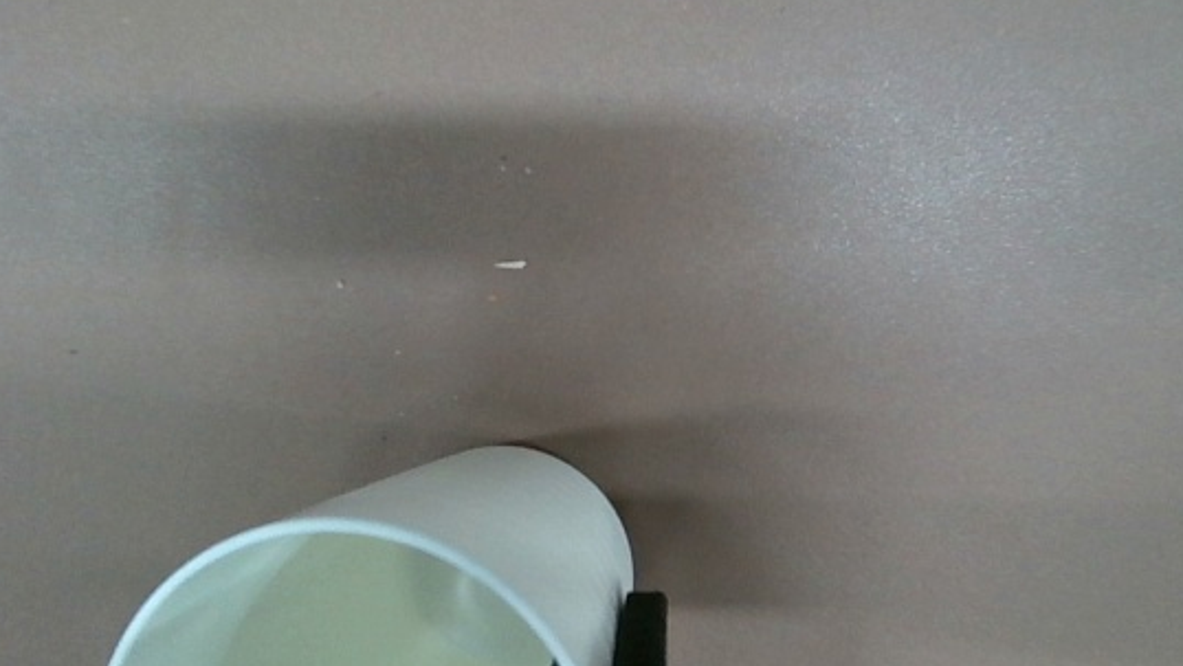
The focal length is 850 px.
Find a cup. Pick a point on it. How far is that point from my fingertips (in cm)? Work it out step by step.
Where the fingertips would meet: pixel (617, 636), depth ≈ 16.4 cm
Cup: pixel (440, 581), depth ≈ 19.7 cm
Forward = object depth − fingertip depth = 19.7 − 16.4 = 3.3 cm
Right of the fingertips ≈ -4.3 cm
Down from the fingertips ≈ -0.1 cm
Total distance = √(forward² + right² + down²) = √(3.3² + (-4.3)² + (-0.1)²) = 5.4 cm
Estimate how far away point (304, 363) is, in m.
0.191
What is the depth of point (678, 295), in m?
0.186
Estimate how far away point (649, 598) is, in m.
0.156
